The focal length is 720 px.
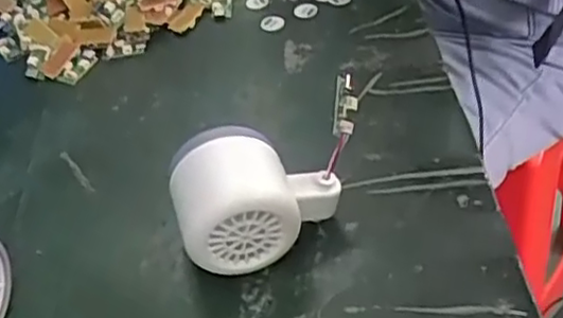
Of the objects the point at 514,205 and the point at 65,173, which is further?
the point at 514,205

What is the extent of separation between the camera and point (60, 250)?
0.391m

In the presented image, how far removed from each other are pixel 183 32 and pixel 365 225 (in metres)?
0.224

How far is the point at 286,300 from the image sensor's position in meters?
0.358

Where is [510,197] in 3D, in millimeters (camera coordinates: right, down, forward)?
(387, 65, 1224)

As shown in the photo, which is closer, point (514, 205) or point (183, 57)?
point (183, 57)

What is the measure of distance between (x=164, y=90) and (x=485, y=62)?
0.361 meters

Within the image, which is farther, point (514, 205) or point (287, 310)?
point (514, 205)

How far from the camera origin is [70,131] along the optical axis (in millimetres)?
462

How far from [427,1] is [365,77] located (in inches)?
11.74

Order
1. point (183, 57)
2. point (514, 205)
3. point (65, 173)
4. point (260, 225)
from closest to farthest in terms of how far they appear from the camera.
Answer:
point (260, 225), point (65, 173), point (183, 57), point (514, 205)

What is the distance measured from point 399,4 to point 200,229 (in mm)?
256

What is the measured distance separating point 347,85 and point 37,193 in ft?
0.639

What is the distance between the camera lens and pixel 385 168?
0.410 metres

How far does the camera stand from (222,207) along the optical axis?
1.102 feet

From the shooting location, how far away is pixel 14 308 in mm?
367

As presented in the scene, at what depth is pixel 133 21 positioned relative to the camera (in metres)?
0.522

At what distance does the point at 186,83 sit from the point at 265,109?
0.219 feet

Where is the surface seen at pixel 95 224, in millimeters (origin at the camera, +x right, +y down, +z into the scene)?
(-104, 37, 402)

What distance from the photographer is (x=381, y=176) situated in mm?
407

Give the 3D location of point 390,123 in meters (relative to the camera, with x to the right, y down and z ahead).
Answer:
(0.066, -0.021, 0.436)

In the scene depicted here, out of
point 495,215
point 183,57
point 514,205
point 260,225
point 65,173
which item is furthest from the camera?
point 514,205

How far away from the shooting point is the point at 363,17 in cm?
51.4
